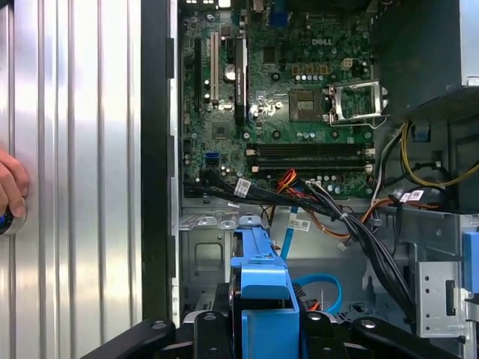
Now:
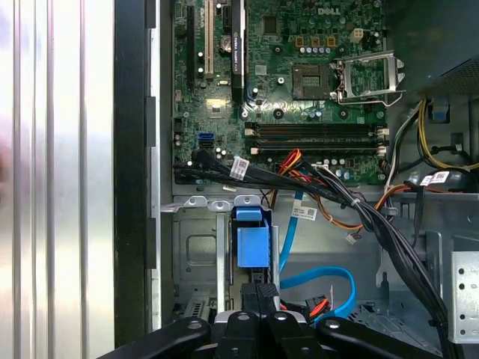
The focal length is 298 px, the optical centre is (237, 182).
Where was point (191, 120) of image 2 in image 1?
[199, 140]
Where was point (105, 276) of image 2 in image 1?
[121, 280]
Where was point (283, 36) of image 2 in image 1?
[280, 64]
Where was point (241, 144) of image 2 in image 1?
[243, 162]
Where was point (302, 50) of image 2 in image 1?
[298, 77]
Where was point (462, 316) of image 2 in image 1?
[427, 315]
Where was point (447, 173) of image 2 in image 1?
[422, 192]
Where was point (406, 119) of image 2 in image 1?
[391, 138]
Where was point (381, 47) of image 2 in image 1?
[369, 74]
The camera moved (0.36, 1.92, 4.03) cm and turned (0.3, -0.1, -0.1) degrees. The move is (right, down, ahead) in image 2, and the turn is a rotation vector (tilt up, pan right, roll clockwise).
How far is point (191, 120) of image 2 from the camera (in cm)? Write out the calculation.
Match in image 1: (199, 140)
Lens distortion: small
With the camera's turn undone = (199, 140) rotated by (-0.3, 0.1, 0.1) degrees = (200, 142)
Disparity in y = 142 - 120 = 22 px
Pixels from centre = 142 - 182 = -40 px
Depth = (focal length × move down - pixels from centre × move ahead) / disparity = (298 × 1.92 - (-40) × 4.03) / 22 = (572.16 - (-161.2)) / 22 = 733.36 / 22 = 33.3 cm
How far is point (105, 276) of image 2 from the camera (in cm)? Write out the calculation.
Match in image 1: (121, 280)
Lens distortion: small
With the camera's turn undone = (121, 280) rotated by (-0.3, 0.1, 0.1) degrees = (121, 281)
Disparity in x = 121 - 105 = 16 px
Pixels from centre = 121 - 237 = -116 px
Depth = (focal length × move right - pixels from centre × move ahead) / disparity = (298 × 0.36 - (-116) × 4.03) / 16 = (107.28 - (-467.48)) / 16 = 574.76 / 16 = 35.9 cm
